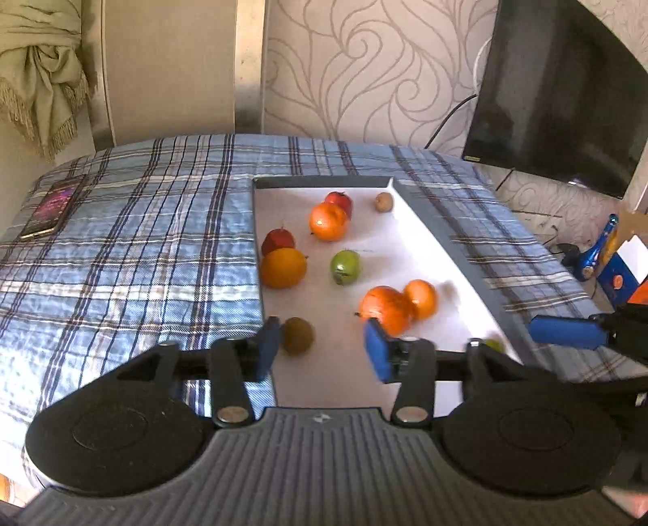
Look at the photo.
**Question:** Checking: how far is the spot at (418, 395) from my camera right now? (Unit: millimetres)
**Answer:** Approx. 65 millimetres.

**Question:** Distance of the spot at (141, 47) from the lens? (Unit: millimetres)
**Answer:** Approx. 399 millimetres.

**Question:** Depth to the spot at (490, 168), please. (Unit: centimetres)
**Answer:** Approx. 72 centimetres.

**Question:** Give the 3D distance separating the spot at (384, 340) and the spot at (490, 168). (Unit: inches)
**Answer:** Approx. 32 inches.

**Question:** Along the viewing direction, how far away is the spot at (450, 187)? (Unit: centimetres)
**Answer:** Approx. 45 centimetres.

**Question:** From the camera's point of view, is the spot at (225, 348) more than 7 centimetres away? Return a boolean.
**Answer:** True

